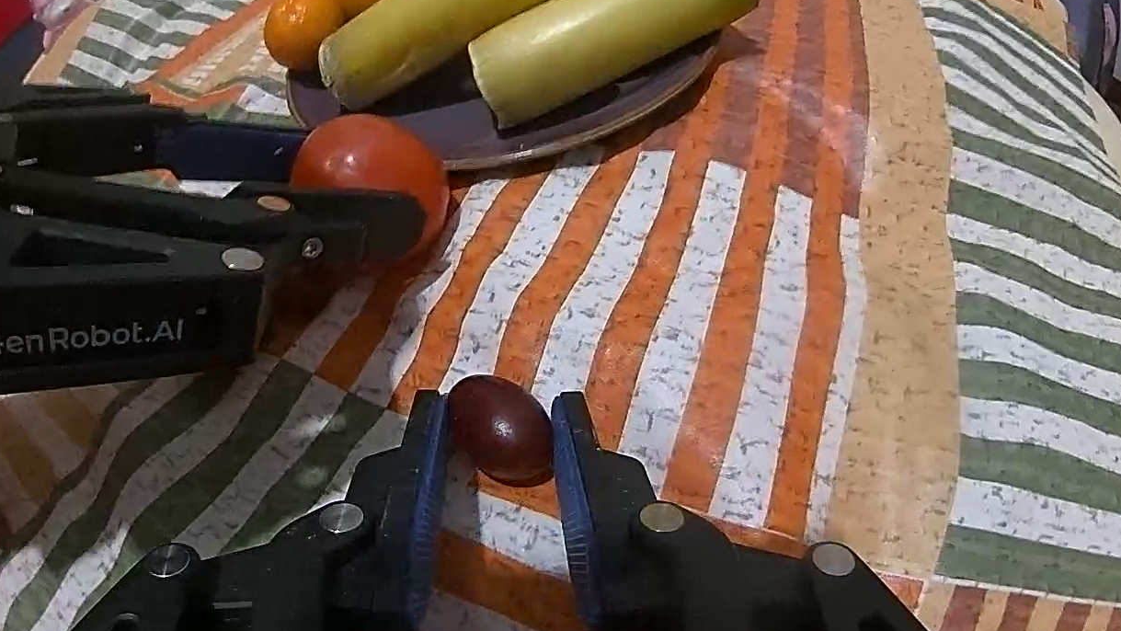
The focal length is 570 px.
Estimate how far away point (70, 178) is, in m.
0.084
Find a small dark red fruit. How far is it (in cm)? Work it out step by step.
Position in the image: (501, 427)
Edge pixels: (496, 376), (506, 485)
Span in pixels = sqrt((506 - 496)^2 + (485 - 376)^2) = 109 px
Real span ≈ 2.4 cm
Depth = focal length * real span / span in pixels = 570 * 2.4 / 109 = 12.6 cm
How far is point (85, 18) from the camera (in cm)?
32.9
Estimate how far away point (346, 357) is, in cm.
15.5
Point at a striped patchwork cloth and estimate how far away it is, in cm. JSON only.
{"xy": [830, 235], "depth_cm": 15.5}
